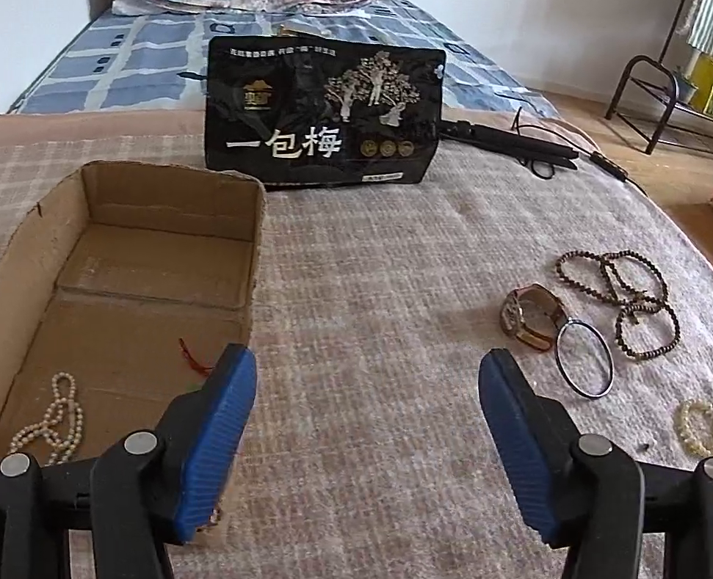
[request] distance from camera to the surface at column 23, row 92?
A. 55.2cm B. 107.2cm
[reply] A. 55.2cm
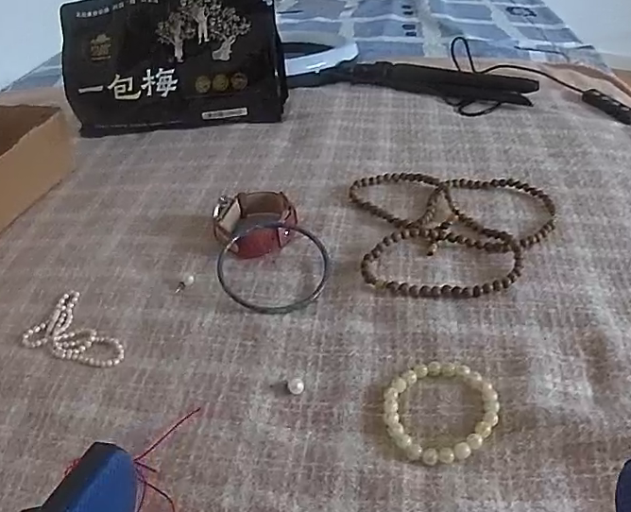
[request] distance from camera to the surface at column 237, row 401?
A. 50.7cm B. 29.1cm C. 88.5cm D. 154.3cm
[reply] B. 29.1cm
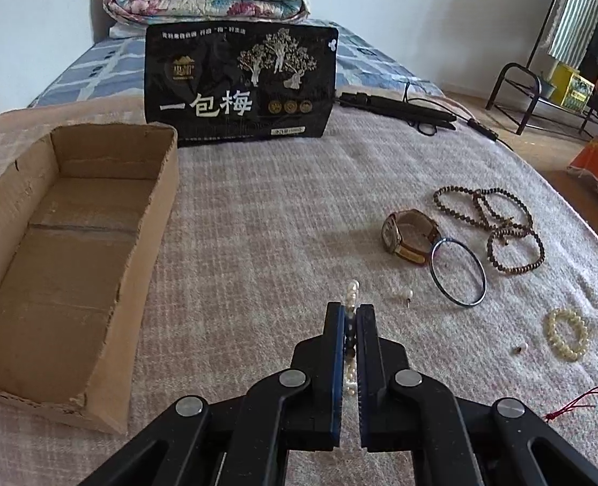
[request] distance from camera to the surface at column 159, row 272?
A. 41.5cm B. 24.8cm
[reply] B. 24.8cm
